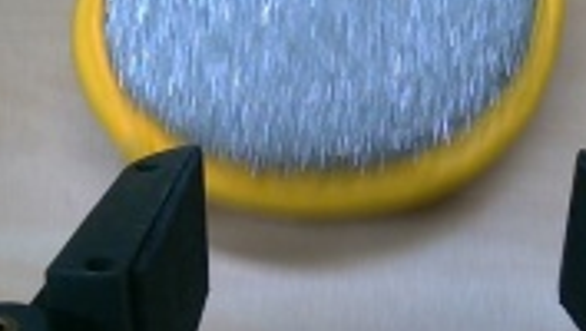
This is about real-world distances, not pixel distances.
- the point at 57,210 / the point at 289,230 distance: 5.7 cm
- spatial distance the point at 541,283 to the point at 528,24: 5.7 cm
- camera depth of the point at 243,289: 16.0 cm
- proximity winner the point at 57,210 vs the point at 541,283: the point at 541,283
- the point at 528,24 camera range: 16.0 cm
